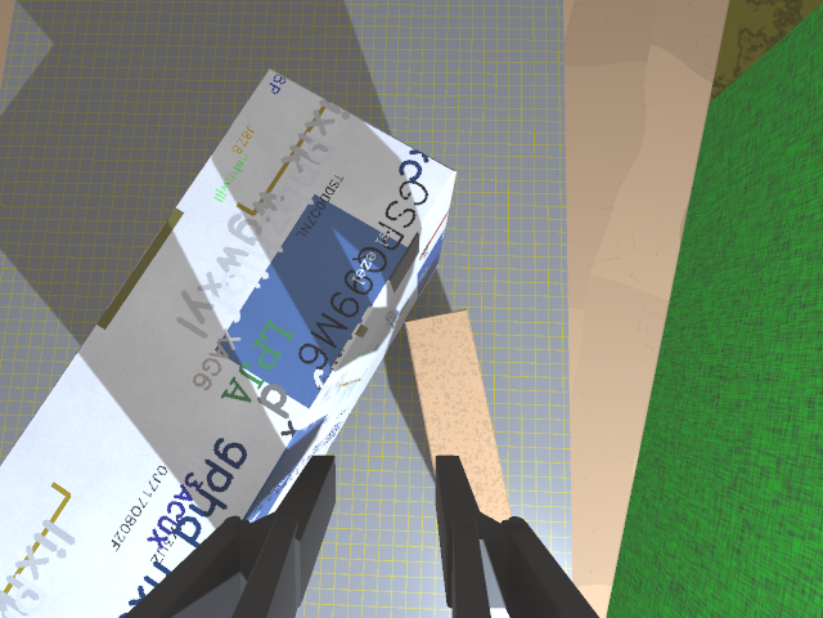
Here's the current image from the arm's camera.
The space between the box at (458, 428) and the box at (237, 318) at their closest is 5 millimetres.
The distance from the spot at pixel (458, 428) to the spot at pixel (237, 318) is 124 millimetres.
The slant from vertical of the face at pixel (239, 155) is 90 degrees.
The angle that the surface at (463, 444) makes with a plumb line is 90 degrees.
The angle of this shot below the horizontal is 83 degrees.
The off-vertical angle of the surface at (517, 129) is 90 degrees.
